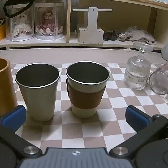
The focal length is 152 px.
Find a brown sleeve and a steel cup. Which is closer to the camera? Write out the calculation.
Brown sleeve: pixel (87, 100), depth: about 28.0 cm
Steel cup: pixel (38, 87), depth: about 23.8 cm
Depths: 23.8 < 28.0
Answer: steel cup
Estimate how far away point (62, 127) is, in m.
0.293
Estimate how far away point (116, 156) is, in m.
0.058
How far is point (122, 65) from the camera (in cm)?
53.3
